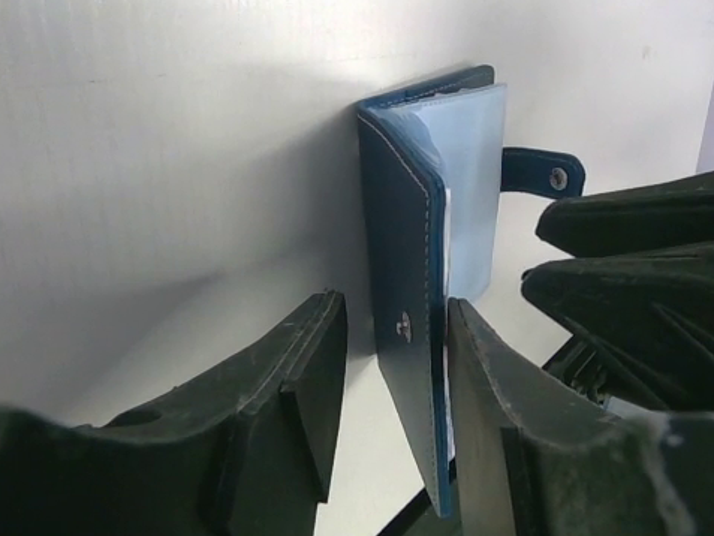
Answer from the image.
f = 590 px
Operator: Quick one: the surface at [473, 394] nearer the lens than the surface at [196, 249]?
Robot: Yes.
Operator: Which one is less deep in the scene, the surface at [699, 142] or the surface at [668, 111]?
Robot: The surface at [668, 111].
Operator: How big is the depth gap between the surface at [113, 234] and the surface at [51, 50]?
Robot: Approx. 0.021 m.
